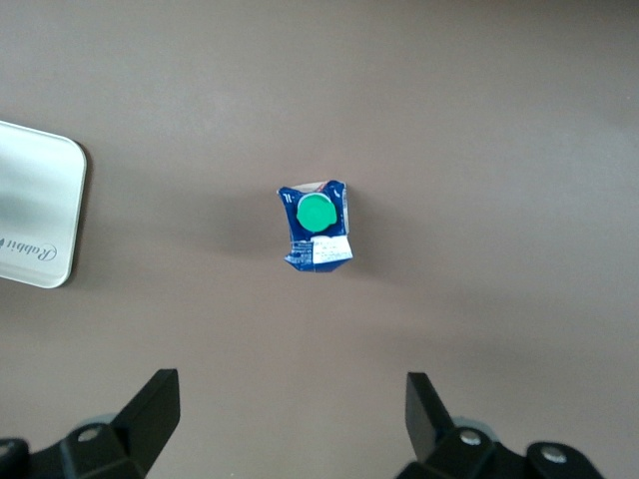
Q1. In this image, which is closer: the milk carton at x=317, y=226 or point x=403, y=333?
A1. The milk carton at x=317, y=226

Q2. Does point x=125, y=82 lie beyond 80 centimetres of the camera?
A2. No

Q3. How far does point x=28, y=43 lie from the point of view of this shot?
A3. 51.4 centimetres

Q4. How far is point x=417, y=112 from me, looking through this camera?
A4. 50.5 centimetres

